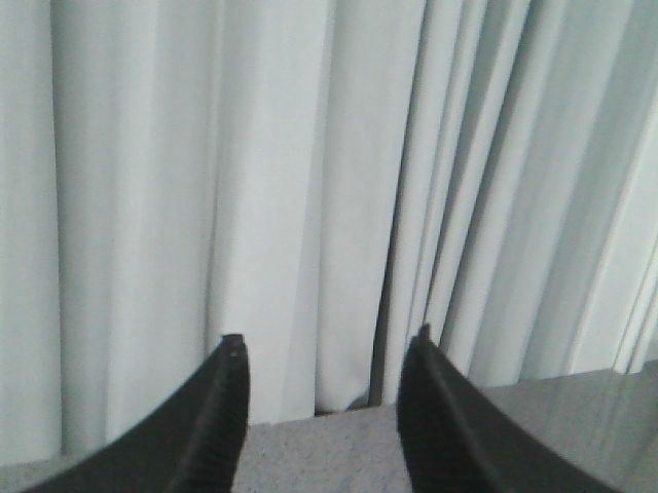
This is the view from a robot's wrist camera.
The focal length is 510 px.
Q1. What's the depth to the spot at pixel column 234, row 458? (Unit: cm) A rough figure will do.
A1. 10 cm

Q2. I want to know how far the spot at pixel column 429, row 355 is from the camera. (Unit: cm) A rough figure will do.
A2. 10 cm

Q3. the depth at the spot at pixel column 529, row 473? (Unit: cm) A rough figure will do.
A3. 7 cm

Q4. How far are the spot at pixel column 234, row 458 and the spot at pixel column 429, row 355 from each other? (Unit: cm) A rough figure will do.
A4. 4 cm

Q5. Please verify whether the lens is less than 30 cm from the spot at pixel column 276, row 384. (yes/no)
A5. No

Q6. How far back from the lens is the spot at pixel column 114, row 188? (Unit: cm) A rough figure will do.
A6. 47 cm

